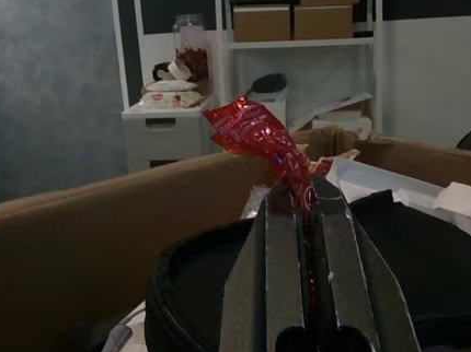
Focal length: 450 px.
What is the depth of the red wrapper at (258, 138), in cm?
9.6
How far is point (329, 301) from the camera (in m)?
0.069
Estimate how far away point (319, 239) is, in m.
0.082
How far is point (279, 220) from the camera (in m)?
0.087
